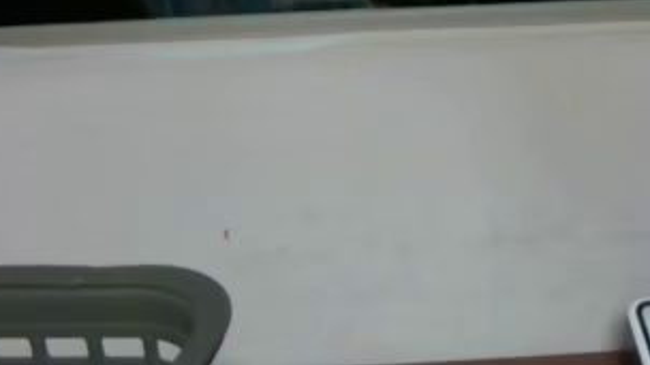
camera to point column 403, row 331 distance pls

Estimated at 29.6 inches.

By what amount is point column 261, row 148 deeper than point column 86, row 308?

I'd say 10.1 inches.

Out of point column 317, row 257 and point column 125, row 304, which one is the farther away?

The more distant is point column 317, row 257.

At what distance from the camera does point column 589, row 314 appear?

It's 28.3 inches away.

